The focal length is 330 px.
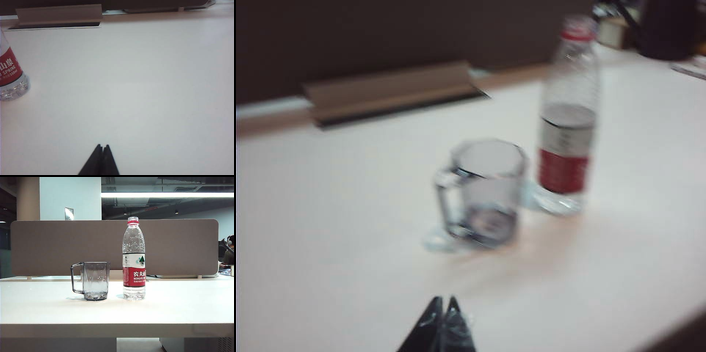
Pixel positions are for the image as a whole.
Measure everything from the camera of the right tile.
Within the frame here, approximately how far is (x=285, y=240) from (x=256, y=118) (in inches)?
16.33

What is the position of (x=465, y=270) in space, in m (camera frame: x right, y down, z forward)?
(-0.014, 0.103, 0.368)

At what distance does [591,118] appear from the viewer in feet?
1.24

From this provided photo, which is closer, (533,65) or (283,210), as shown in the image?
(283,210)

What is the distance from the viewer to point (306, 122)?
678 millimetres

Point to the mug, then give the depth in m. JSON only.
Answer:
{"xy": [485, 192], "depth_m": 0.344}

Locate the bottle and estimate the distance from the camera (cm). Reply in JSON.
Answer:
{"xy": [567, 121], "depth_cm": 38.2}

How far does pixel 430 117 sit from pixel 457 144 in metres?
0.13

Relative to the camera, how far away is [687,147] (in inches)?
22.91

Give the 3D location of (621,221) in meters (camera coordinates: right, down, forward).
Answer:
(0.185, 0.058, 0.429)

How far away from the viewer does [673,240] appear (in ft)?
1.32

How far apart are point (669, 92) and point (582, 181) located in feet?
1.78

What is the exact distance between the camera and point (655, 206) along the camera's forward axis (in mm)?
454

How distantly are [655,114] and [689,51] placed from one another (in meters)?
0.47

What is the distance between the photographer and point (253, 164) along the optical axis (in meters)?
0.55

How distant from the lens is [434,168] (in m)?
0.54

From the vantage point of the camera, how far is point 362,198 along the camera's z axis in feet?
1.55

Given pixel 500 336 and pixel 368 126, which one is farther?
pixel 368 126

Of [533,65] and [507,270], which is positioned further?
[533,65]
